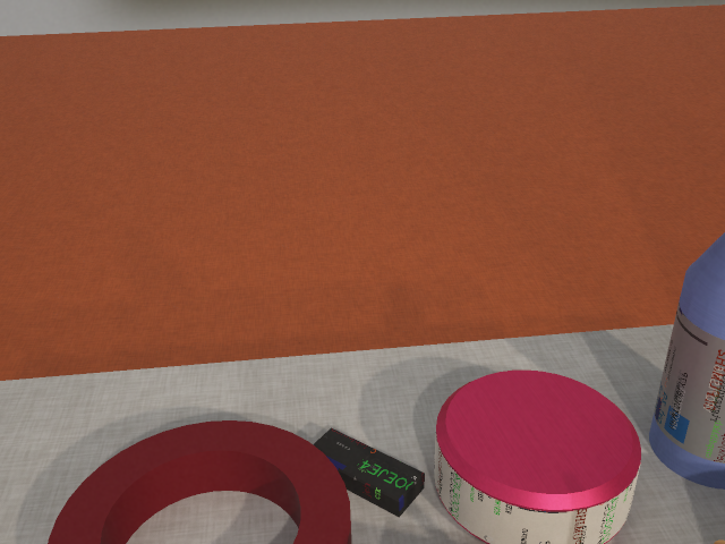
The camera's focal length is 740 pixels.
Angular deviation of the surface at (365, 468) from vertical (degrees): 90 degrees
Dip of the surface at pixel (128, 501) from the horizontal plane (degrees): 90 degrees
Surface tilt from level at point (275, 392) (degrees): 0 degrees
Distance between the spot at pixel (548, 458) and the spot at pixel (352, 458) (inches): 3.4 inches
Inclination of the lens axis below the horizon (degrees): 30 degrees
